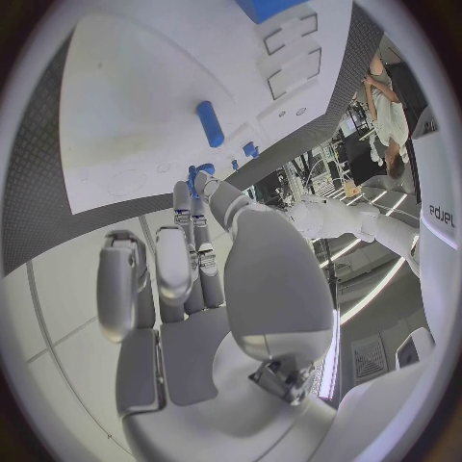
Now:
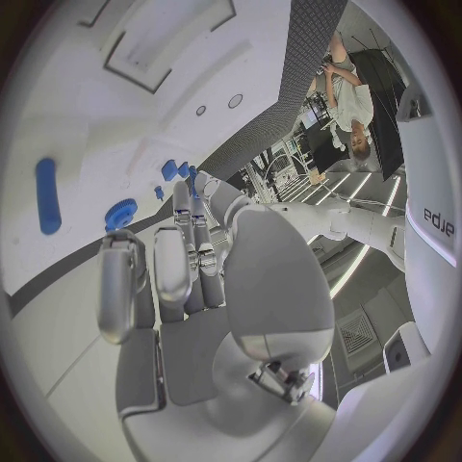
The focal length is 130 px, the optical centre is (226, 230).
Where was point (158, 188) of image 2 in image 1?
[234, 161]
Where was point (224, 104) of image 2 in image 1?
[294, 112]
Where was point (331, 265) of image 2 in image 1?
[356, 284]
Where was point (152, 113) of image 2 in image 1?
[259, 107]
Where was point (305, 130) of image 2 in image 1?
[344, 138]
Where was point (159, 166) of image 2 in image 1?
[243, 144]
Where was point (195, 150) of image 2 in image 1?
[265, 140]
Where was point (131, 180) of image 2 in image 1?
[222, 148]
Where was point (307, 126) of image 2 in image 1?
[346, 134]
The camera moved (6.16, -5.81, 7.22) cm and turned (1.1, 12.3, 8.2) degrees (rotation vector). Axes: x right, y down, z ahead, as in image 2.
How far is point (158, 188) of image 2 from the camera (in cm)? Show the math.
In image 1: (234, 161)
Lens distortion: too large to triangulate
Depth: about 20.6 cm
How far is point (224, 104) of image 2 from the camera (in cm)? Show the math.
In image 1: (294, 112)
Lens distortion: too large to triangulate
Depth: about 13.6 cm
